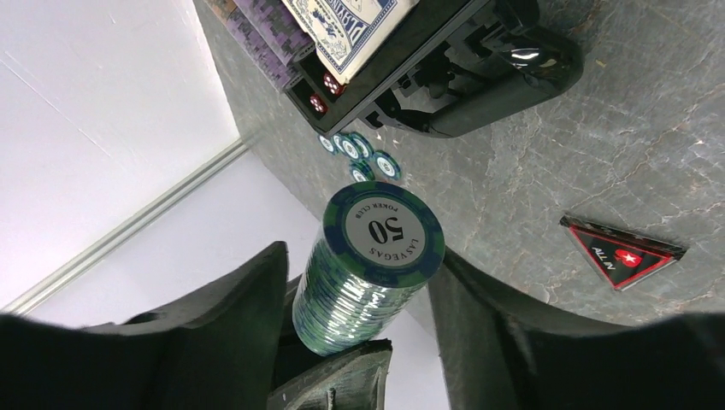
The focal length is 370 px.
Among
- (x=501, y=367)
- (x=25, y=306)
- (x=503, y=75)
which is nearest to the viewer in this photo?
(x=501, y=367)

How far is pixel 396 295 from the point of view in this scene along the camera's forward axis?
10.8cm

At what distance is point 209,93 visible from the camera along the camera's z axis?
0.735 metres

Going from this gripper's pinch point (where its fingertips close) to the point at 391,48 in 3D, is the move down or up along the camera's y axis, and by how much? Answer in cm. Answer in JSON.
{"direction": "up", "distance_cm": 10.1}

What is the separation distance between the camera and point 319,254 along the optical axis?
115 millimetres

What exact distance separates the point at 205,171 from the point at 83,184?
28.0 centimetres

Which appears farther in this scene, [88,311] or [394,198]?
[88,311]

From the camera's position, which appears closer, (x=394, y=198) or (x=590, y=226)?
(x=394, y=198)

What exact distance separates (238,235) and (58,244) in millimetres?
351

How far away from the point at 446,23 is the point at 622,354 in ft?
0.497

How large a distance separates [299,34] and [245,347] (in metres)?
0.220

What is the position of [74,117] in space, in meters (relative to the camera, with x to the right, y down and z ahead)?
(-0.436, -0.136, 0.559)

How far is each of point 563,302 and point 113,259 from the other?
90.7 centimetres

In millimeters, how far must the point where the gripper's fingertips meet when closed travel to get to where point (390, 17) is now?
110

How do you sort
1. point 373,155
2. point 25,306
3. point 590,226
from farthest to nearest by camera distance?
point 25,306 > point 373,155 > point 590,226

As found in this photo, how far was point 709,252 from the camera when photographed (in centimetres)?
20.1

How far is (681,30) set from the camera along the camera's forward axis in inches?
5.76

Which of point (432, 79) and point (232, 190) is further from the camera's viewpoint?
point (232, 190)

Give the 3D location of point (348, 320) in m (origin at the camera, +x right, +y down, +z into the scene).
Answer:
(-0.004, 0.038, 0.122)

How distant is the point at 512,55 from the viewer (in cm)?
16.5

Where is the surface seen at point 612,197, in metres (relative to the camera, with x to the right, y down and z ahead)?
(0.153, -0.005, 0.223)

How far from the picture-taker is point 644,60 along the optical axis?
0.534 feet

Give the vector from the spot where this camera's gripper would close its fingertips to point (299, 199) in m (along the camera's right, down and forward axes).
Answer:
(-0.140, -0.033, 0.711)

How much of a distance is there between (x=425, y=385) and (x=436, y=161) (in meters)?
0.686

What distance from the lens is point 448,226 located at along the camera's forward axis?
40.5 cm

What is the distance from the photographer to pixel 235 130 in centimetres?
91.2

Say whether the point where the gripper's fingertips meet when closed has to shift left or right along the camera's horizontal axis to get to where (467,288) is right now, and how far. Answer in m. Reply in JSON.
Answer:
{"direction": "right", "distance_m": 0.029}
